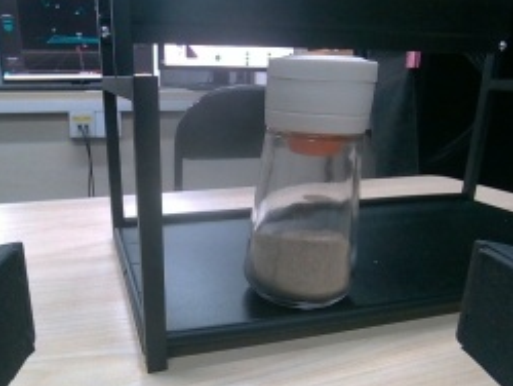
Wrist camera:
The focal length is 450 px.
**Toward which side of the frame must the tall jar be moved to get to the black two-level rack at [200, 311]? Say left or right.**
left

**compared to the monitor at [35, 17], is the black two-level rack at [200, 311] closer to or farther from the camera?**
closer

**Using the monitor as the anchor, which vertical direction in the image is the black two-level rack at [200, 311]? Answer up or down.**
down

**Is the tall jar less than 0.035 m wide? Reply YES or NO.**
NO

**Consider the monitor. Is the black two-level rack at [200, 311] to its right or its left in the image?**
right

